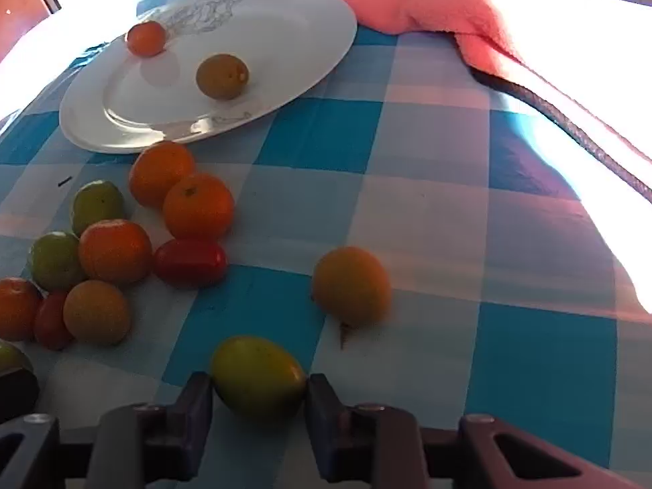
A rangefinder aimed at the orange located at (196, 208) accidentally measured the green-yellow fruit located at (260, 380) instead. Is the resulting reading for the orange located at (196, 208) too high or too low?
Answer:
Too low.
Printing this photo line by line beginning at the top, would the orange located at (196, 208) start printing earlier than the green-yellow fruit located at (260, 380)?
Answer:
Yes.
